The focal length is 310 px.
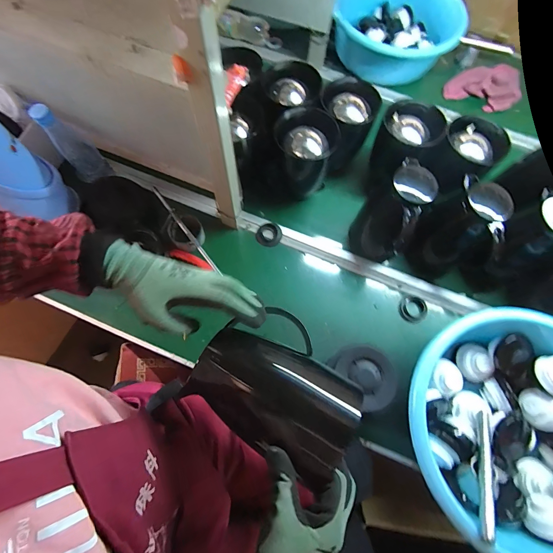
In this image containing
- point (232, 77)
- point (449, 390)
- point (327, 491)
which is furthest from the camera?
point (449, 390)

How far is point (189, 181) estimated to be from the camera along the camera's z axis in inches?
27.78

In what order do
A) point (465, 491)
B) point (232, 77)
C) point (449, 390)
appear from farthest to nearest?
point (449, 390) → point (465, 491) → point (232, 77)

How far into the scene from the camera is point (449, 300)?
27.25 inches

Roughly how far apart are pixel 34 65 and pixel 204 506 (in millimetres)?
807

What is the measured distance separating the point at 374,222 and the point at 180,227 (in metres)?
0.43

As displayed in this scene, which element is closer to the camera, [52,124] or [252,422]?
[252,422]

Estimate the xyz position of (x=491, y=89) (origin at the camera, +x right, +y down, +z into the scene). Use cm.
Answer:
(63.1, -54.9, 90.1)

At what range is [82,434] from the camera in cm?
24.7

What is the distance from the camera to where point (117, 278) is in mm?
340

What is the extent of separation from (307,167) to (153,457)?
0.59 meters

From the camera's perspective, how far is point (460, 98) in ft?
3.04

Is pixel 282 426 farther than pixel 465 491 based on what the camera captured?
No

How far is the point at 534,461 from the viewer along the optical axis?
572 millimetres

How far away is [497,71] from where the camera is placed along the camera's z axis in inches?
35.41

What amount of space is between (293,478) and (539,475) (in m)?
0.54

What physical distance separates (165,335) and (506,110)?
3.722 ft

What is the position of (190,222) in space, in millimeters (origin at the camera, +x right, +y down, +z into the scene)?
(-198, -124, 705)

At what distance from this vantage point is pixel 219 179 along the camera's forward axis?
2.132 ft

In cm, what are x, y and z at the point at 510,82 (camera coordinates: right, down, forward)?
(67.6, -56.2, 88.7)

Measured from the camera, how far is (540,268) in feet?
2.06

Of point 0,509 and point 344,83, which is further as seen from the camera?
point 344,83

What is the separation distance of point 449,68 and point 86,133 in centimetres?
106.5
